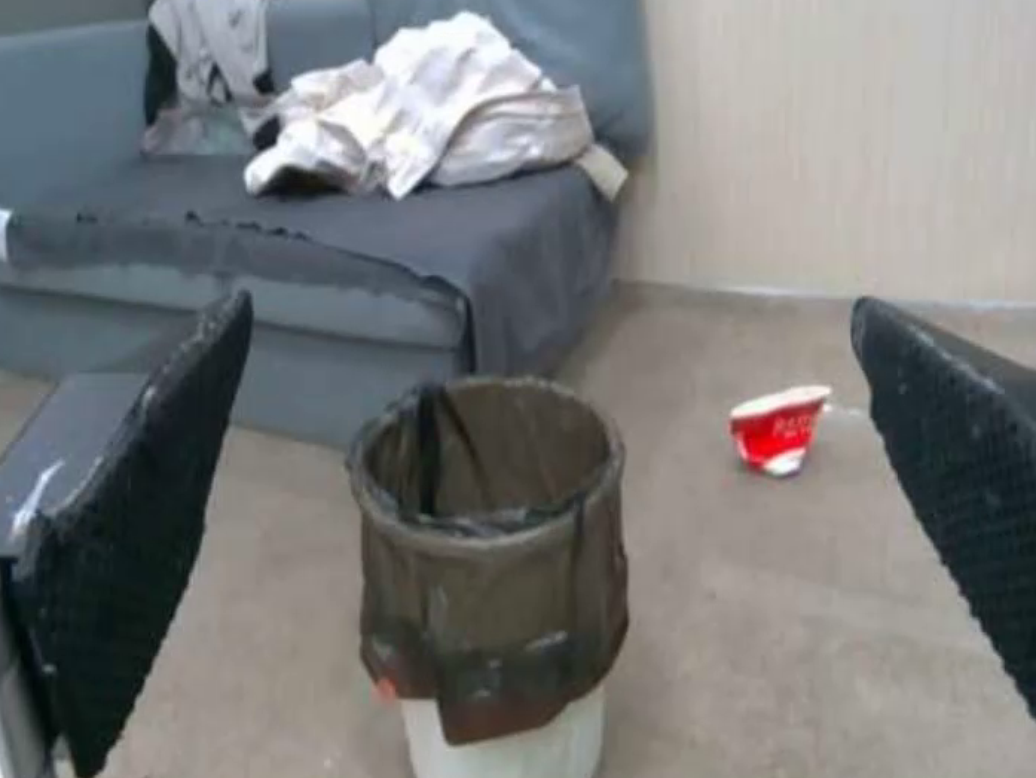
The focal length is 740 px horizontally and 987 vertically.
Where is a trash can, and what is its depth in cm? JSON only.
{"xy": [492, 580], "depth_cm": 55.1}
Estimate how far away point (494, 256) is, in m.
1.077
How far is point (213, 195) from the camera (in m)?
1.436
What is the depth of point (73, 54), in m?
1.790
